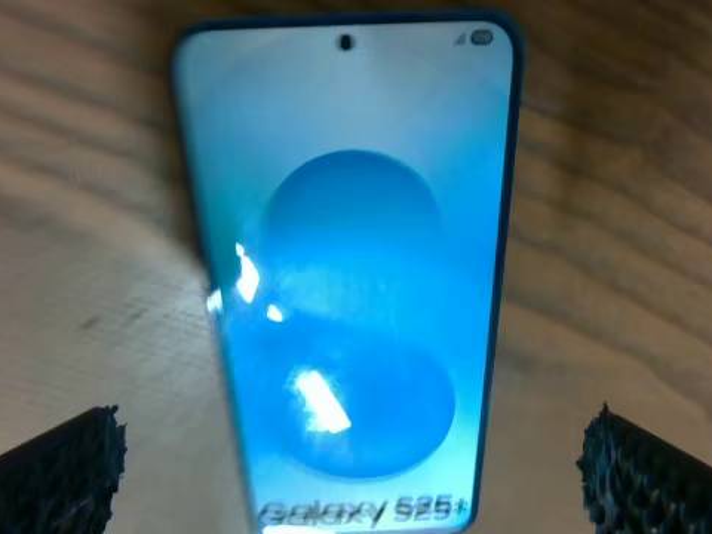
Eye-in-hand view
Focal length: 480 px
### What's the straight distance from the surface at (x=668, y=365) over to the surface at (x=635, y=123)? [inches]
about 3.1 in

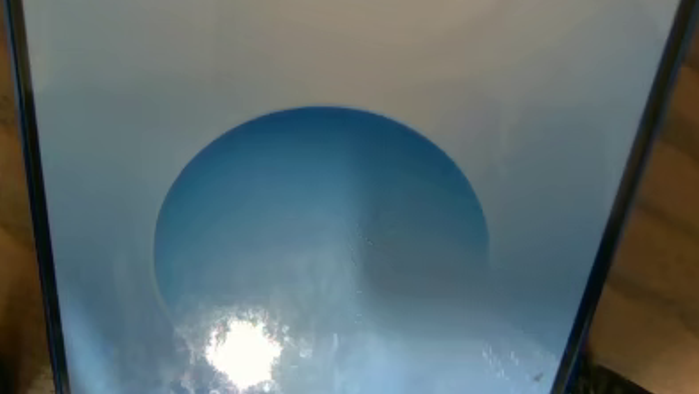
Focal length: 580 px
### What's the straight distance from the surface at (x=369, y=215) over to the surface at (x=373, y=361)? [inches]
about 0.9 in

